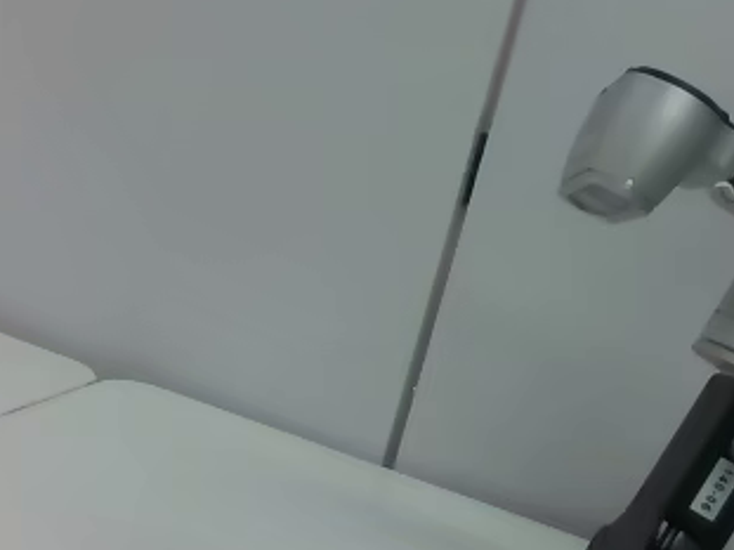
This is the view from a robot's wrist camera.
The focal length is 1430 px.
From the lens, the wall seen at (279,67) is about 32 in away.
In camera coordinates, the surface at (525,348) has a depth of 32 in.
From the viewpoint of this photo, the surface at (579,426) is 31 in away.
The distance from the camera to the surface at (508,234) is 31 in.
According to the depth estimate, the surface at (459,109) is 31 in from the camera.
